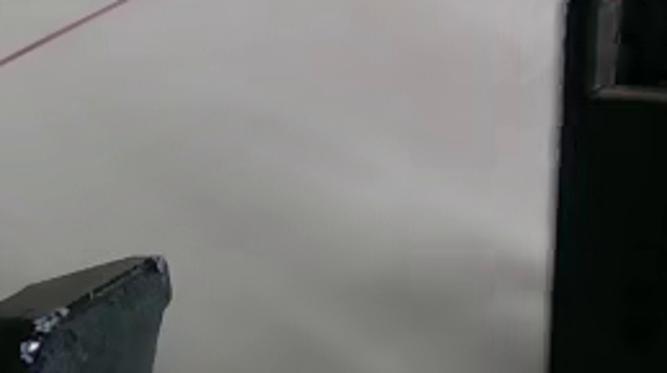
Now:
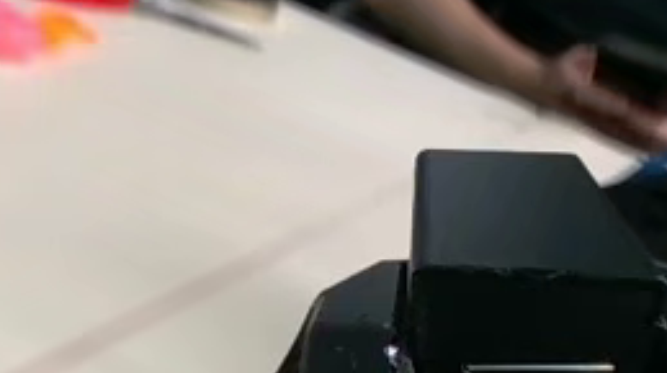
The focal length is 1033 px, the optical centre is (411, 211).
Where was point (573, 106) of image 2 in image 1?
out of view
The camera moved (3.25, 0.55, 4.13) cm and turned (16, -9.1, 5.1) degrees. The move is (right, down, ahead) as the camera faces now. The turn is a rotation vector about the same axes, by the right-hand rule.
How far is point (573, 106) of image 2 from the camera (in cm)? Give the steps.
Same point in image 1: out of view, so can't triangulate
Estimated depth ≈ 85.3 cm
